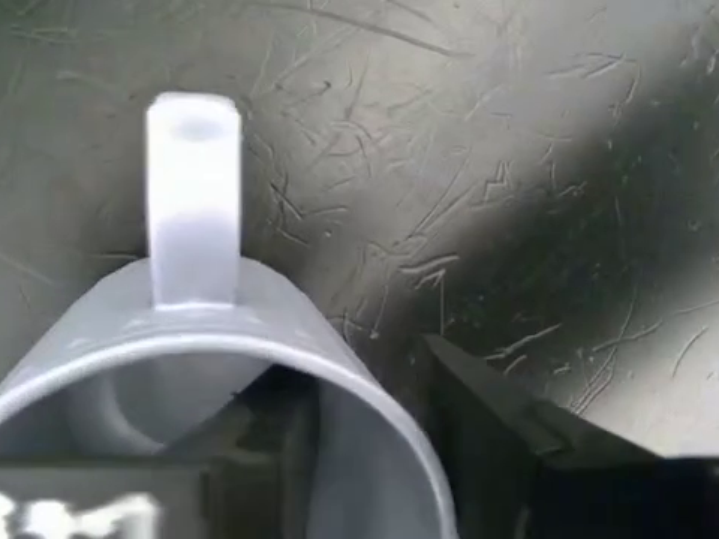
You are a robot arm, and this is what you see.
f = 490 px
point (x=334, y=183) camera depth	159mm
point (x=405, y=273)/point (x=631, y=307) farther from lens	point (x=631, y=307)
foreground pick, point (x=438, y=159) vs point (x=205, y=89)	point (x=205, y=89)
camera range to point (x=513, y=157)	177mm
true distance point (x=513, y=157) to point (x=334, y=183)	67mm
